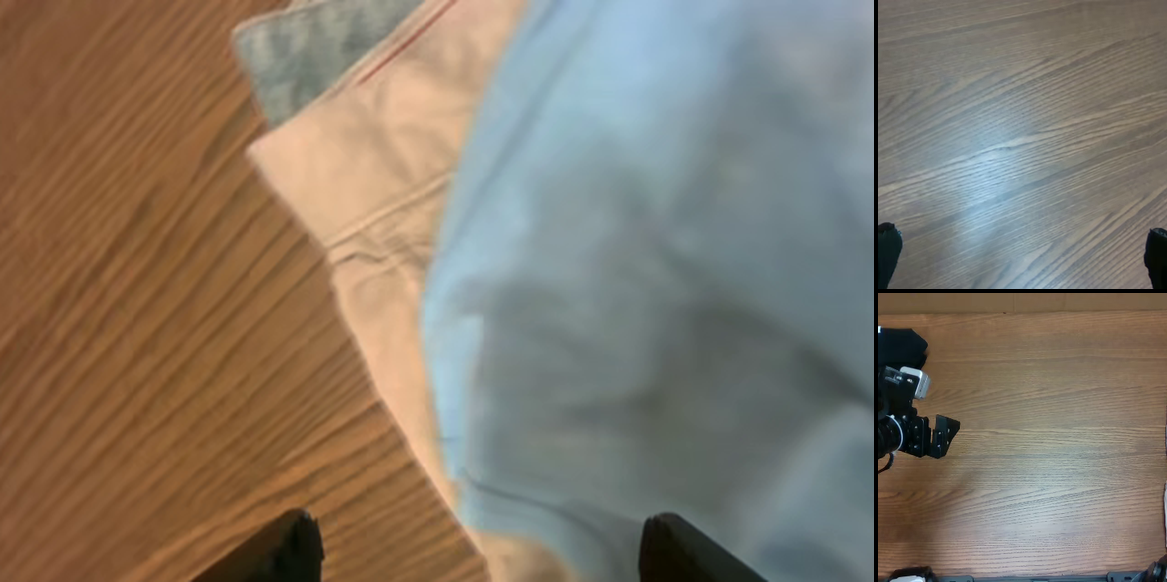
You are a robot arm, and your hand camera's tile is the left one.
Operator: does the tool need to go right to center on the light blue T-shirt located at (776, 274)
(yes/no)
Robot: yes
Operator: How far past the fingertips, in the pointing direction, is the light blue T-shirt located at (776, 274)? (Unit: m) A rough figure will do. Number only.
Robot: 0.09
